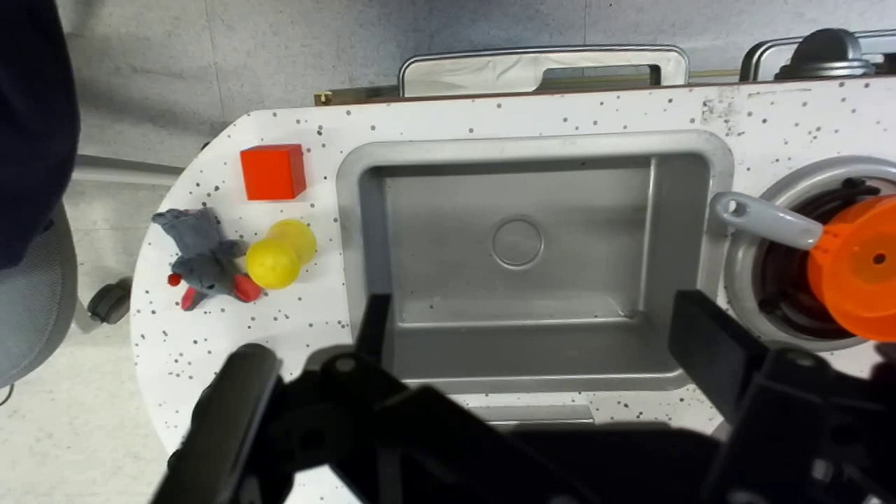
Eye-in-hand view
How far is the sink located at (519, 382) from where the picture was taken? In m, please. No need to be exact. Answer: 0.38 meters
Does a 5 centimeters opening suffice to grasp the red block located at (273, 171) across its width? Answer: Yes
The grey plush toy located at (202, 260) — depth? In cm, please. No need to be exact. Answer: 32 centimeters
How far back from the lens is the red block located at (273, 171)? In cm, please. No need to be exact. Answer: 31 centimeters
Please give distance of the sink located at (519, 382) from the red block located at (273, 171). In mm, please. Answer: 223 millimeters
